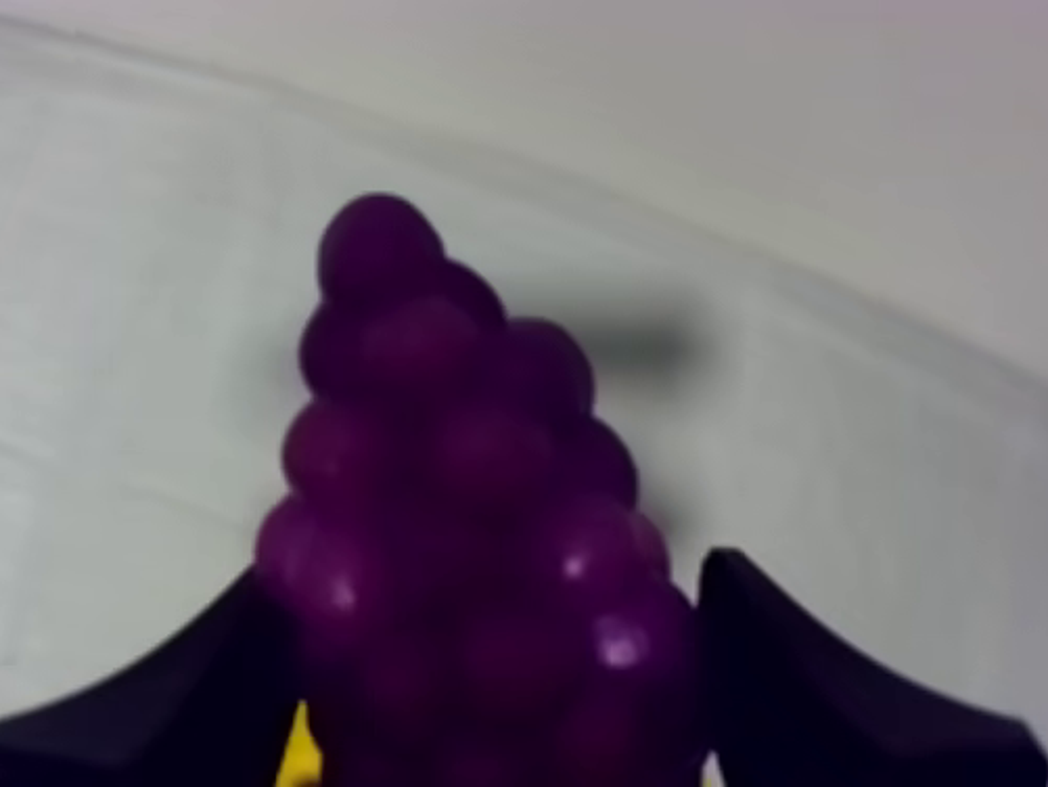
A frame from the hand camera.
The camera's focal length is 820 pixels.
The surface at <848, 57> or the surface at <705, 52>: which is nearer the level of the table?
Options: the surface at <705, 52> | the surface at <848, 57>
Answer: the surface at <705, 52>
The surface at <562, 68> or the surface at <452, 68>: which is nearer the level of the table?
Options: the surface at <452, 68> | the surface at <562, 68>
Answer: the surface at <452, 68>
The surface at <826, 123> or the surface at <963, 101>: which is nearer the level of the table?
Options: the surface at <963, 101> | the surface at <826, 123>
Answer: the surface at <826, 123>
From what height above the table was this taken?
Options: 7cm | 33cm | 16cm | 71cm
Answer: 33cm
